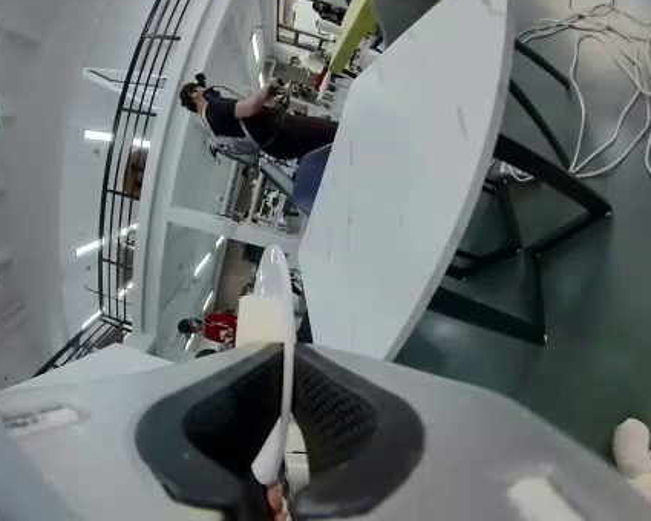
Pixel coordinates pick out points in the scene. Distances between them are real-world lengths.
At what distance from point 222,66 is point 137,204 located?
274.4cm

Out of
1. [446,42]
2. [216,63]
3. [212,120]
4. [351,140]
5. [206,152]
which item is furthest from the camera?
[206,152]

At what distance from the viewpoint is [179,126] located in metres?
2.388

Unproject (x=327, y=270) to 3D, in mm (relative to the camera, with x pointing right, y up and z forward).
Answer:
(4, -23, 541)

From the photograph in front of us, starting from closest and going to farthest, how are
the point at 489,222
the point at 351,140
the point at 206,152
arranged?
the point at 351,140 < the point at 489,222 < the point at 206,152

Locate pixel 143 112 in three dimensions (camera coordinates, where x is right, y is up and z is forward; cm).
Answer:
(-253.8, 205.6, 226.2)

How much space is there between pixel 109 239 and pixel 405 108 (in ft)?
14.228

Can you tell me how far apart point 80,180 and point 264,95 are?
5344mm

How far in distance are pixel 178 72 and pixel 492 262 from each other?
3733mm

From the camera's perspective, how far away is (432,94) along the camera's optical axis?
257mm

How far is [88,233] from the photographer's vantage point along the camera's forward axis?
12.912 ft

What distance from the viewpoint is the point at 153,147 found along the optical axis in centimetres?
233.1

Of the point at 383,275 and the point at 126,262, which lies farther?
the point at 126,262

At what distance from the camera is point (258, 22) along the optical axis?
10.659ft

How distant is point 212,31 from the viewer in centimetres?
199.7

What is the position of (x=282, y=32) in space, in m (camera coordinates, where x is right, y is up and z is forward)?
(-0.936, 6.049, 4.429)

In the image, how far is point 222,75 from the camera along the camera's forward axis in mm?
2991

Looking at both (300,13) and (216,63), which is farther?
(300,13)

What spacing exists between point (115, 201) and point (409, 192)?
166.56 inches

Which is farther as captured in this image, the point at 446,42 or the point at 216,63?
the point at 216,63

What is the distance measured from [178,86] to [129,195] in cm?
174.4

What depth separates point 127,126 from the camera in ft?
7.721

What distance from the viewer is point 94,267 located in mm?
4441
